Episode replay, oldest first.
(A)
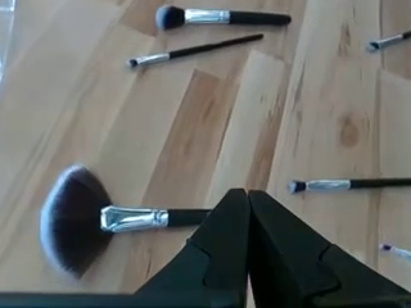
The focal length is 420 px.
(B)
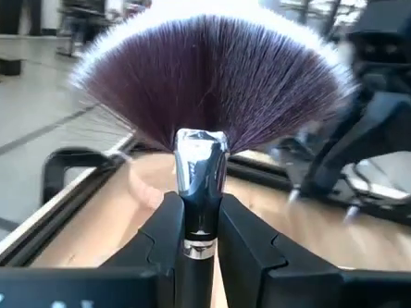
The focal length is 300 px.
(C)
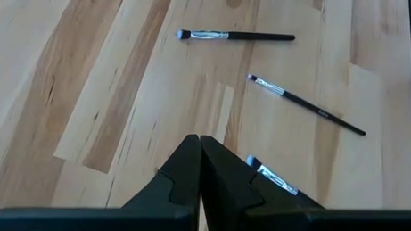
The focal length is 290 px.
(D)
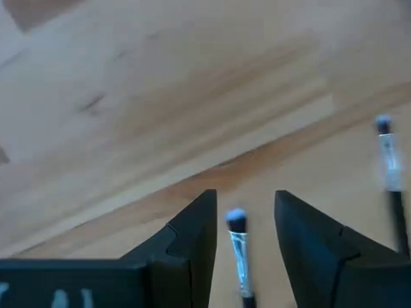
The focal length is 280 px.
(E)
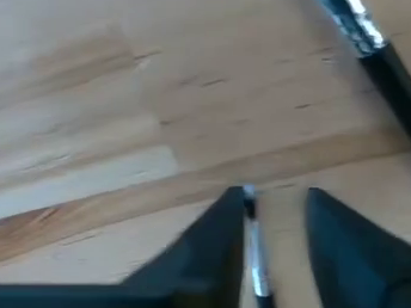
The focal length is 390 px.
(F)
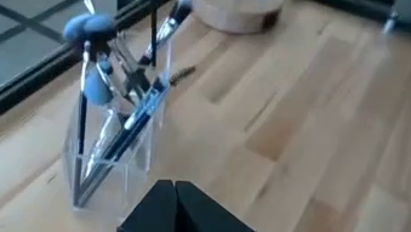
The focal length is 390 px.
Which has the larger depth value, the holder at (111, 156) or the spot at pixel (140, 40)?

The spot at pixel (140, 40).

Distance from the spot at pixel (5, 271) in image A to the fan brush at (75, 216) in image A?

5.3 cm.

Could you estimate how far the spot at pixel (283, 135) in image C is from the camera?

30.1 cm.

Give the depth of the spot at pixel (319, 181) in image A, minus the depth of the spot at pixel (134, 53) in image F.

-18.6 cm.

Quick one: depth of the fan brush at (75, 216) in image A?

28.6 cm.

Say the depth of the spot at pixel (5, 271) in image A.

27.0 cm.

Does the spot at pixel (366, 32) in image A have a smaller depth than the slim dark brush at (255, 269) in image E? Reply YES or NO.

NO.

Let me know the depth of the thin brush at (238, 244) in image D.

15.9 cm.

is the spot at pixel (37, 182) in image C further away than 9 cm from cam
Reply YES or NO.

YES.

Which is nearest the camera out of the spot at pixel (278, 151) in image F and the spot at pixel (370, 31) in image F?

The spot at pixel (278, 151) in image F.

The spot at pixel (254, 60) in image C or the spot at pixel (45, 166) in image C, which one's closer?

The spot at pixel (45, 166) in image C.

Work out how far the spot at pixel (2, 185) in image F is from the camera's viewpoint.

35.0 cm.

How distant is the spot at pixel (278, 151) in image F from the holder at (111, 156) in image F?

19.3 cm.

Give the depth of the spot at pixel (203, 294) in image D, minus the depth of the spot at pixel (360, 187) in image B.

-54.6 cm.

